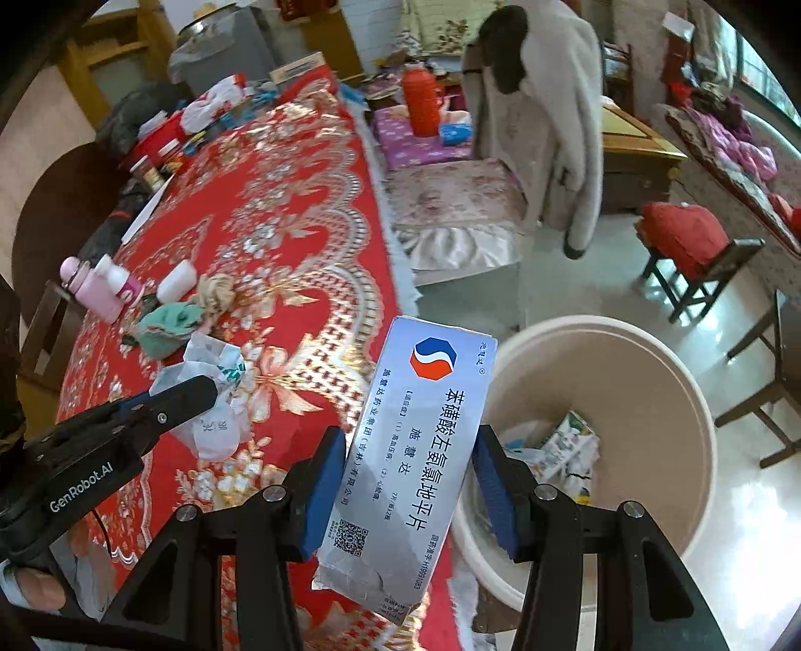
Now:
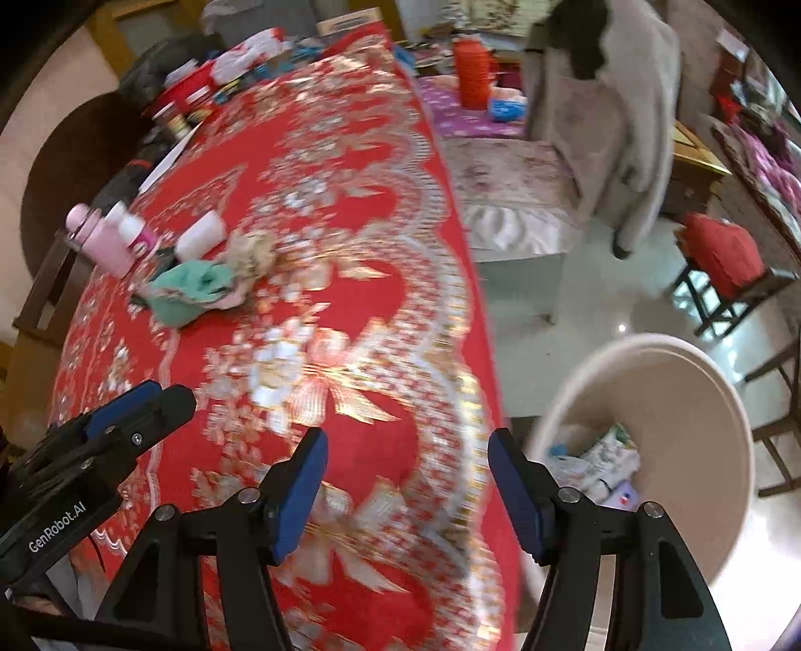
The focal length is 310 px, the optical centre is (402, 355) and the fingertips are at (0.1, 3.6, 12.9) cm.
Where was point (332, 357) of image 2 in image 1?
[276, 368]
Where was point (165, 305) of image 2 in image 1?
[150, 340]
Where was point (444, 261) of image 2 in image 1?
[361, 282]
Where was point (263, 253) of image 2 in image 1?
[224, 293]
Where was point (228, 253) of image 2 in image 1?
[198, 294]
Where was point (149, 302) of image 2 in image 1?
[137, 340]
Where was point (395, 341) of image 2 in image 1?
[322, 350]
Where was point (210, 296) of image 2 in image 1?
[185, 330]
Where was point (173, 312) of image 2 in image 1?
[158, 346]
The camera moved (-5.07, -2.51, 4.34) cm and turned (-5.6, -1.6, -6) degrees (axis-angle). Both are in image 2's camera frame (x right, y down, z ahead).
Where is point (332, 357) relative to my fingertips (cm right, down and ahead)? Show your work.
Match in image 1: (276, 368)
Lens distortion: too large to triangulate
Depth ≈ 20.0 cm
Right of the camera = (x − centre x) × depth / focal length = (332 − 402) × 20.0 / 310 = -4.5 cm
Down from the camera = (y − centre y) × depth / focal length = (357 − 355) × 20.0 / 310 = 0.1 cm
Offset = (right, down, depth) − fingertips = (-4.5, 0.1, 20.0) − (0.1, 3.6, 12.9) = (-4.6, -3.5, 7.1) cm
Between the fingers? no
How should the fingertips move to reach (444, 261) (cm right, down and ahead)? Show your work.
Match in image 1: (361, 282)
Lens distortion: small
Without the rotation = (361, 282) rotated by (5.6, 1.6, 6) degrees = (378, 246)
Parallax in x = 378 − 444 = -66 px
Pixels from centre = 378 − 402 = -24 px
Depth = (focal length × move right − pixels from centre × move ahead) / parallax = (310 × (-5.07) − (-24) × 4.34) / (-66) = (-1571.7 − (-104.16)) / (-66) = -1467.54 / (-66) = 22.2 cm
Right of the camera ≈ 3.1 cm
Down from the camera ≈ -7.1 cm
Offset = (right, down, depth) − fingertips = (3.1, -7.1, 22.2) − (0.1, 3.6, 12.9) = (3.0, -10.7, 9.3) cm
Between the fingers? no
